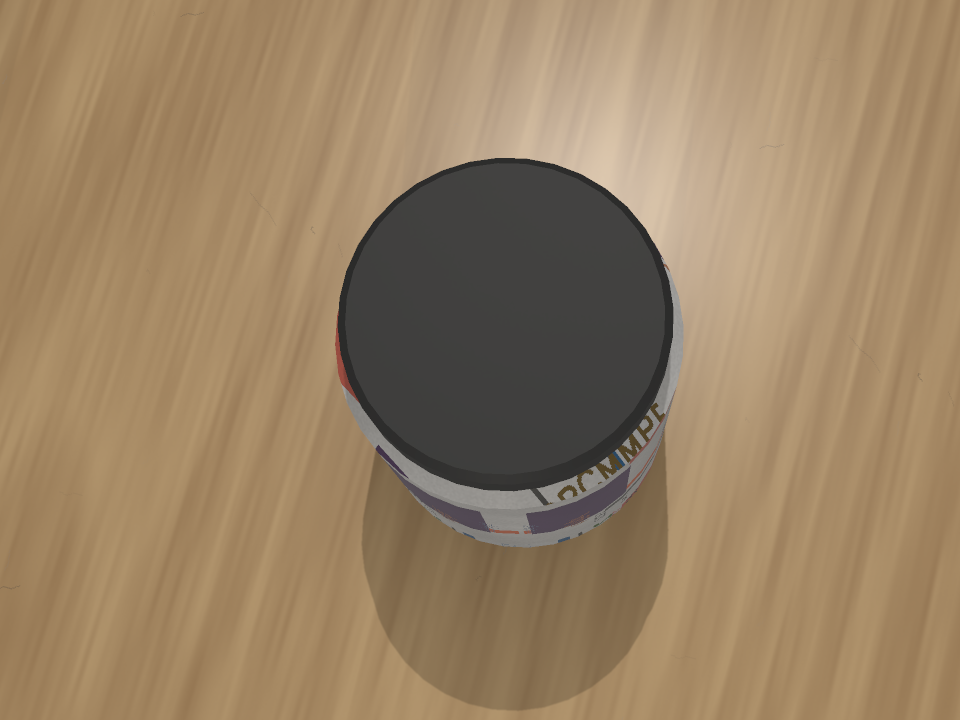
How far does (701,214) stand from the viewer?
484 millimetres

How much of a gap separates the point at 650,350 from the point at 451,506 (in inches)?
2.63

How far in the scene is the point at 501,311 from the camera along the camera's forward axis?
361 millimetres

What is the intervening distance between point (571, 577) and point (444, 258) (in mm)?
136

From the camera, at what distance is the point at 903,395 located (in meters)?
0.469

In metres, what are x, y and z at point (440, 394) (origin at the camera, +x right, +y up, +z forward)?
(-0.009, -0.008, 0.358)

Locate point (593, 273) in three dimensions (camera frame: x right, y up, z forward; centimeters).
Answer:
(2.6, 2.0, 36.2)

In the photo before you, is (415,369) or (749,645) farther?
(749,645)

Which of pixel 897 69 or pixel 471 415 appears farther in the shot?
pixel 897 69

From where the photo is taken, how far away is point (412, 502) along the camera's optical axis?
0.471 meters

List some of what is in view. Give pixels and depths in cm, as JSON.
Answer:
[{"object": "jar", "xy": [511, 349], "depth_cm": 35.9}]

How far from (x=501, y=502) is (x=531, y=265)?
5.5cm

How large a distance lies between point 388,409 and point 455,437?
0.016 m

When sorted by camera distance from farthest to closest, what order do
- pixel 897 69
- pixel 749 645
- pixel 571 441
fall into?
pixel 897 69 → pixel 749 645 → pixel 571 441

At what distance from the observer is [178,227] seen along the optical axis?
19.45 inches

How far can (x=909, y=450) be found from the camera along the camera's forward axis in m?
0.465

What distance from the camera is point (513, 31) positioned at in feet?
1.643

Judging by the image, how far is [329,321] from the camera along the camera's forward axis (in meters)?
0.485
